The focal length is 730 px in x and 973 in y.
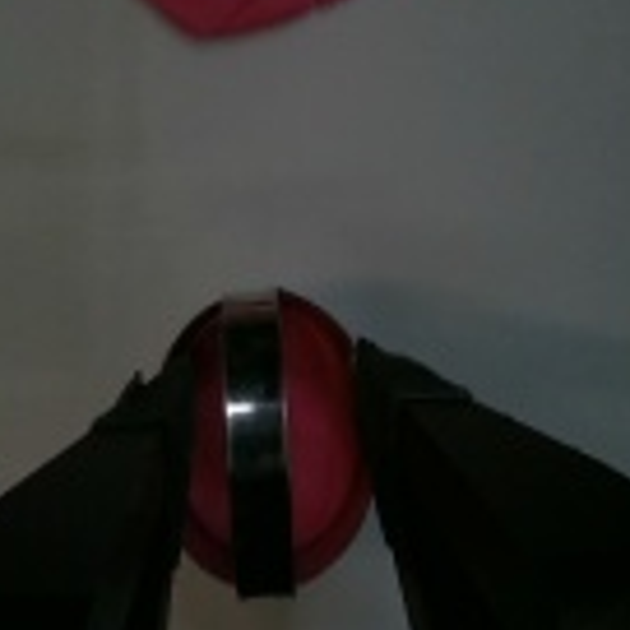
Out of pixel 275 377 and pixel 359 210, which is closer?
pixel 275 377

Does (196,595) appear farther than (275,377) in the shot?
Yes

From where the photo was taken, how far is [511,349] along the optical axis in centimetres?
21.0

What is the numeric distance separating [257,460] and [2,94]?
125mm

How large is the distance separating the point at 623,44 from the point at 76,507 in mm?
189

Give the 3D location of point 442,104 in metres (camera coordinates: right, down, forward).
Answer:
(0.036, -0.045, 0.212)

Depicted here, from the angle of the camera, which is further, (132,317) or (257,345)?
(132,317)

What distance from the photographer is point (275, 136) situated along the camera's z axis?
0.685 feet

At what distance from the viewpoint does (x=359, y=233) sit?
0.209 m

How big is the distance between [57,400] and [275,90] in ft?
0.302

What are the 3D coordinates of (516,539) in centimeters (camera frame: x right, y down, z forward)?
(2.2, 1.8, 8.2)

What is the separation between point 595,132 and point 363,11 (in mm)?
70

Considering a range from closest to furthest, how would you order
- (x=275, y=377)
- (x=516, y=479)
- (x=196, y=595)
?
(x=516, y=479) < (x=275, y=377) < (x=196, y=595)

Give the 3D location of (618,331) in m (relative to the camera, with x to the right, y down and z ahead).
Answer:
(0.084, 0.003, 0.212)

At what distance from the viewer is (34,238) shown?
20.4 cm

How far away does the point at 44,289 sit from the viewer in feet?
0.666

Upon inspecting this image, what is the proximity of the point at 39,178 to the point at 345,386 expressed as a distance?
104 mm

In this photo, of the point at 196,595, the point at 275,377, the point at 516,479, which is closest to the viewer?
the point at 516,479

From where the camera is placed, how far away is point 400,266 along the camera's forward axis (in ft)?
0.686

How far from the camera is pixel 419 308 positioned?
0.685 feet

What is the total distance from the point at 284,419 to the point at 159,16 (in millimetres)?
112

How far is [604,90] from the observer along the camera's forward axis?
0.703 ft

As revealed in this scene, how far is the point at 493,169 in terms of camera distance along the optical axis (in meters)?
0.212
